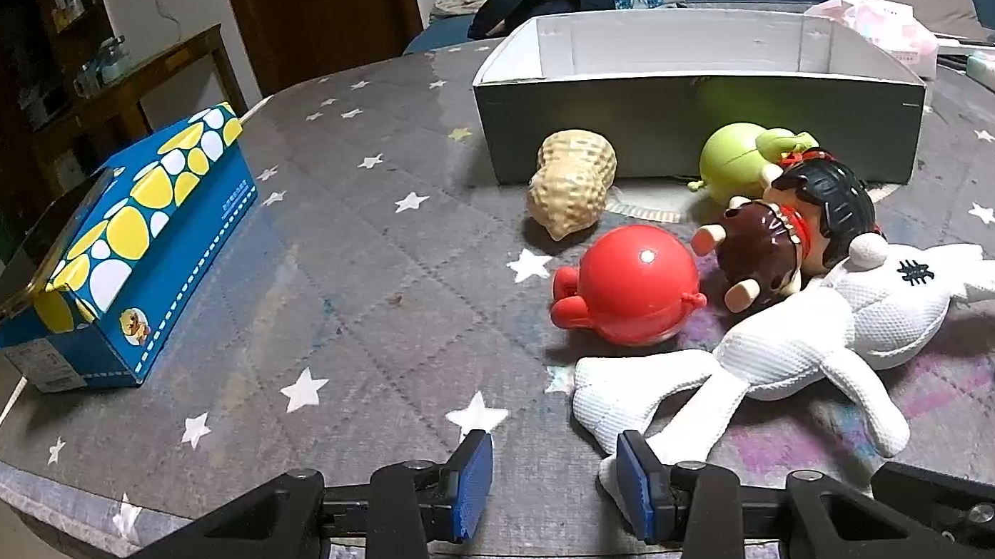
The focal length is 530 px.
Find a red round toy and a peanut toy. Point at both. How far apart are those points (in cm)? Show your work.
Red round toy: at (637, 285), depth ≈ 19.4 cm
Peanut toy: at (569, 182), depth ≈ 26.7 cm
Gap in the image plane ≈ 6.2 cm
Depth gap = 26.7 - 19.4 = 7.3 cm
Distance = √(gap in the image plane² + depth gap²) = √(6.2² + 7.3²) = 9.6 cm
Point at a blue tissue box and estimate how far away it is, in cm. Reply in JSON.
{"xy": [131, 257], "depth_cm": 24.3}
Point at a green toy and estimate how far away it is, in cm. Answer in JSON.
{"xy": [737, 157], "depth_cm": 25.1}
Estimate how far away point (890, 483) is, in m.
0.133
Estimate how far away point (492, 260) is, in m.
0.285
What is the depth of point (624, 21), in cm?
42.0
